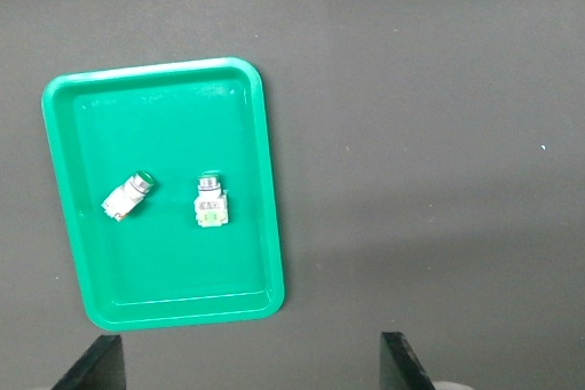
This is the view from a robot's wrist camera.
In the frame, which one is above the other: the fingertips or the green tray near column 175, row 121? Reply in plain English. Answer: In the frame, the green tray near column 175, row 121 is above the fingertips.
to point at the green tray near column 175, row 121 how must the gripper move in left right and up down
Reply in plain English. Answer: Go 123 millimetres left and 120 millimetres up.
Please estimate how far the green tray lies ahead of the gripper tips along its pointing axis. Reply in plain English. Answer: It's 402 millimetres.
